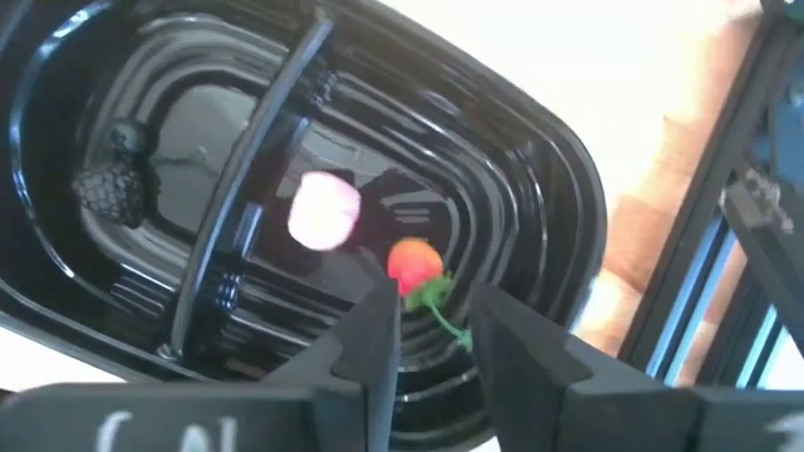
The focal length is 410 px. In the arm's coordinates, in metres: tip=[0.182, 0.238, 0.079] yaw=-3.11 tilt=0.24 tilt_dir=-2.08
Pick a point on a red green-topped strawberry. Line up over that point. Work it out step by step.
Red green-topped strawberry: at (415, 265)
Going straight down, the gripper lands at: (400, 236)
Offset right in the image: about 0.006 m
Offset up in the image: about -0.010 m
Image right, in the arm's axes = (cos(yaw), sin(yaw)) = (cos(-3.11), sin(-3.11)) = (-1.000, -0.032)
Image up, in the arm's axes = (-sin(yaw), cos(yaw)) = (0.032, -1.000)
Move = offset right * image right + offset up * image up = 0.006 * (-1.000, -0.032) + (-0.010) * (0.032, -1.000) = (-0.006, 0.010) m
Goal = tip + move = (0.182, 0.238) + (-0.006, 0.010) = (0.176, 0.248) m
Distance to move = sqrt((-0.006)^2 + 0.010^2) = 0.012 m
Lined up before moving (within 0.02 m)? 0.012 < 0.02, so yes
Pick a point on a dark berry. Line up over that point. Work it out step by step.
Dark berry: at (112, 186)
Going straight down, the gripper lands at: (400, 236)
Offset right in the image: about -0.115 m
Offset up in the image: about 0.025 m
Image right, in the arm's axes = (cos(yaw), sin(yaw)) = (cos(-3.11), sin(-3.11)) = (-1.000, -0.032)
Image up, in the arm's axes = (-sin(yaw), cos(yaw)) = (0.032, -1.000)
Move = offset right * image right + offset up * image up = -0.115 * (-1.000, -0.032) + 0.025 * (0.032, -1.000) = (0.116, -0.021) m
Goal = tip + move = (0.182, 0.238) + (0.116, -0.021) = (0.298, 0.217) m
Distance to move = sqrt(0.116^2 + (-0.021)^2) = 0.118 m
Lined up before moving (within 0.02 m)? 0.118 >= 0.02, so no
